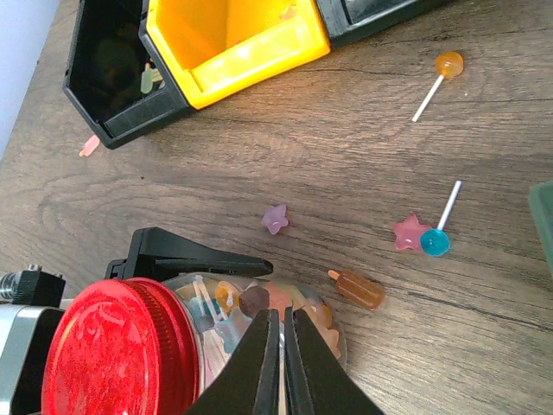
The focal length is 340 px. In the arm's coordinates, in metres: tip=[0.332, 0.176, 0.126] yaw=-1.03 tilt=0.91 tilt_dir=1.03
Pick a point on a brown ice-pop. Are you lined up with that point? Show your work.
Brown ice-pop: at (365, 293)
Spot straight below the gripper: (386, 327)
Gap right in the image ≈ -0.008 m
Gap up in the image ≈ 0.019 m
Image right, in the arm's axes = (cos(yaw), sin(yaw)) = (cos(-1.03), sin(-1.03)) = (0.515, -0.857)
Image up, in the arm's axes = (-sin(yaw), cos(yaw)) = (0.857, 0.515)
Move = gap right × image right + gap up × image up = -0.008 × (0.515, -0.857) + 0.019 × (0.857, 0.515) = (0.012, 0.017) m
Target = tip + move = (0.332, 0.176) + (0.012, 0.017) = (0.344, 0.193) m
Length of the move = √(0.012² + 0.017²) = 0.021 m
Lined up (within 0.02 m)? 0.021 ≥ 0.02, so no
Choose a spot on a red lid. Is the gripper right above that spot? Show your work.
Red lid: at (123, 354)
Spot straight below the gripper: (386, 327)
Gap right in the image ≈ -0.040 m
Gap up in the image ≈ -0.007 m
Image right, in the arm's axes = (cos(yaw), sin(yaw)) = (cos(-1.03), sin(-1.03)) = (0.515, -0.857)
Image up, in the arm's axes = (-sin(yaw), cos(yaw)) = (0.857, 0.515)
Move = gap right × image right + gap up × image up = -0.040 × (0.515, -0.857) + (-0.007) × (0.857, 0.515) = (-0.027, 0.031) m
Target = tip + move = (0.332, 0.176) + (-0.027, 0.031) = (0.305, 0.207) m
Length of the move = √((-0.027)² + 0.031²) = 0.041 m
Lined up (within 0.02 m)? 0.041 ≥ 0.02, so no
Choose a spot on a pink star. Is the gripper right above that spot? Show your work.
Pink star: at (408, 231)
Spot straight below the gripper: (386, 327)
Gap right in the image ≈ 0.019 m
Gap up in the image ≈ 0.051 m
Image right, in the arm's axes = (cos(yaw), sin(yaw)) = (cos(-1.03), sin(-1.03)) = (0.515, -0.857)
Image up, in the arm's axes = (-sin(yaw), cos(yaw)) = (0.857, 0.515)
Move = gap right × image right + gap up × image up = 0.019 × (0.515, -0.857) + 0.051 × (0.857, 0.515) = (0.053, 0.010) m
Target = tip + move = (0.332, 0.176) + (0.053, 0.010) = (0.385, 0.186) m
Length of the move = √(0.053² + 0.010²) = 0.054 m
Lined up (within 0.02 m)? 0.054 ≥ 0.02, so no
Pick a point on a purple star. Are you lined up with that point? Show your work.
Purple star: at (273, 220)
Spot straight below the gripper: (386, 327)
Gap right in the image ≈ -0.070 m
Gap up in the image ≈ 0.072 m
Image right, in the arm's axes = (cos(yaw), sin(yaw)) = (cos(-1.03), sin(-1.03)) = (0.515, -0.857)
Image up, in the arm's axes = (-sin(yaw), cos(yaw)) = (0.857, 0.515)
Move = gap right × image right + gap up × image up = -0.070 × (0.515, -0.857) + 0.072 × (0.857, 0.515) = (0.026, 0.097) m
Target = tip + move = (0.332, 0.176) + (0.026, 0.097) = (0.358, 0.273) m
Length of the move = √(0.026² + 0.097²) = 0.100 m
Lined up (within 0.02 m)? 0.100 ≥ 0.02, so no
